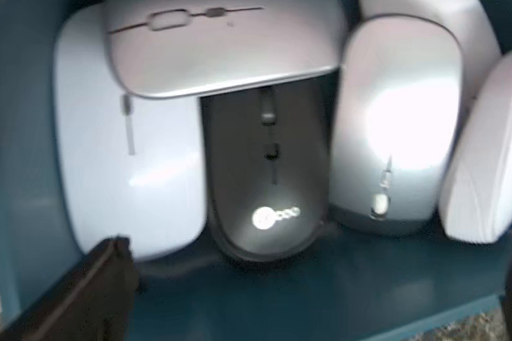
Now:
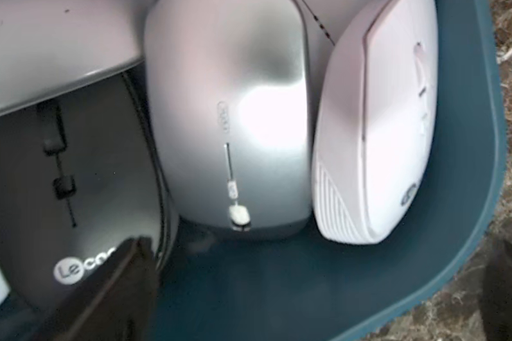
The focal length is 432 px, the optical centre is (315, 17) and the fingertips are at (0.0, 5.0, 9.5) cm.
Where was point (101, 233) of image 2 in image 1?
[289, 193]
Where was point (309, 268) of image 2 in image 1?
[418, 264]
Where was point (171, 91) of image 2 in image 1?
[361, 93]
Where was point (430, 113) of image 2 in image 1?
out of view
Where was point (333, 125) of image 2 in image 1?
[481, 134]
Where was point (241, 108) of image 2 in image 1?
[407, 114]
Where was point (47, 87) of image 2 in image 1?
[292, 72]
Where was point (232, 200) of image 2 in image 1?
[382, 188]
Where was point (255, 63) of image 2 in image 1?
[425, 82]
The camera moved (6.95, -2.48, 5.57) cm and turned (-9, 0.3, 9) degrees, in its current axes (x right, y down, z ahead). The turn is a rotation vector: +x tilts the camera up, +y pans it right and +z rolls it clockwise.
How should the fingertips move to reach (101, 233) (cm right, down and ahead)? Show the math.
Match in image 1: (289, 193)
Lens distortion: small
Corrected for the turn = (289, 193) rotated by (9, -0.3, -9) degrees = (309, 120)
Parallax in x = 309 − 101 = 208 px
Pixels from centre = 309 − 315 = -6 px
Depth = (focal length × move right − pixels from centre × move ahead) / parallax = (432 × 6.95 − (-6) × 5.57) / 208 = (3002.4 − (-33.42)) / 208 = 3035.82 / 208 = 14.6 cm
Right of the camera ≈ -7.2 cm
Down from the camera ≈ 6.8 cm
Offset = (right, down, depth) − fingertips = (-7.2, 6.8, 14.6) − (0.0, 5.0, 9.5) = (-7.2, 1.8, 5.1) cm
Would closing now pinch that exact spot? no
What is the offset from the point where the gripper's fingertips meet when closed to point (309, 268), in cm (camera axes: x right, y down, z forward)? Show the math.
Match in image 1: (418, 264)
Lens distortion: small
Corrected for the turn = (418, 264) rotated by (9, -0.3, -9) degrees = (438, 164)
Parallax in x = 438 − 309 = 129 px
Pixels from centre = 438 − 315 = 123 px
Depth = (focal length × move right − pixels from centre × move ahead) / parallax = (432 × 6.95 − 123 × 5.57) / 129 = (3002.4 − 685.11) / 129 = 2317.29 / 129 = 18.0 cm
Right of the camera ≈ -0.3 cm
Down from the camera ≈ 9.8 cm
Offset = (right, down, depth) − fingertips = (-0.3, 9.8, 18.0) − (0.0, 5.0, 9.5) = (-0.3, 4.8, 8.5) cm
Would closing now pinch that exact spot? no
